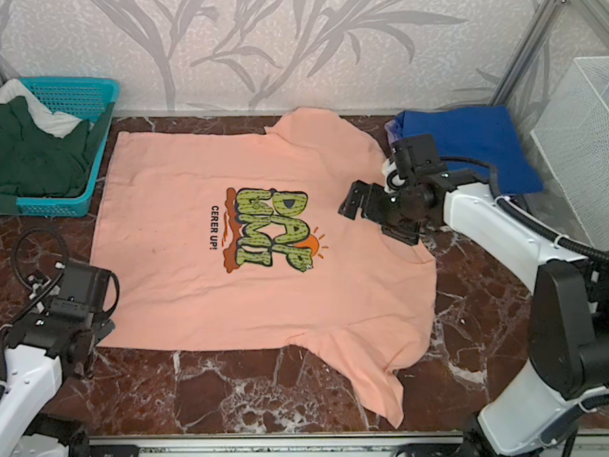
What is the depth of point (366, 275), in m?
0.962
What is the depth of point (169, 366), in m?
0.857
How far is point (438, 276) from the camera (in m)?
0.958
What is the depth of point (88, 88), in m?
1.195
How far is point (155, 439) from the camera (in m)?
0.792
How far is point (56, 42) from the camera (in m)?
1.125
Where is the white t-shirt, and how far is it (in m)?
(59, 124), 1.210 m
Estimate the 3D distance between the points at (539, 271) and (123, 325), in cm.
67.2
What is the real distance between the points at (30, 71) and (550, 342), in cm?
111.4
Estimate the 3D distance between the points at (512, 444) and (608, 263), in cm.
28.4
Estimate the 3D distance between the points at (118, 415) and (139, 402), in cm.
3.8
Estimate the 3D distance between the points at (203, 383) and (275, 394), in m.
0.120
